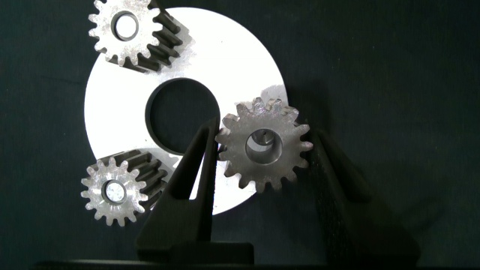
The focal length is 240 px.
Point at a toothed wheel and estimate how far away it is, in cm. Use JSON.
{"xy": [267, 157], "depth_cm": 11.3}
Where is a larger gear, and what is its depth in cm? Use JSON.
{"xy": [136, 30], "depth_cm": 13.0}
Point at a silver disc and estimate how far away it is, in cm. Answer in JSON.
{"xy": [226, 60], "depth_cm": 15.3}
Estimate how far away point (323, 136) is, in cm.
10.3
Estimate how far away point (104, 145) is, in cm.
16.5
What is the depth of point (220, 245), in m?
0.061
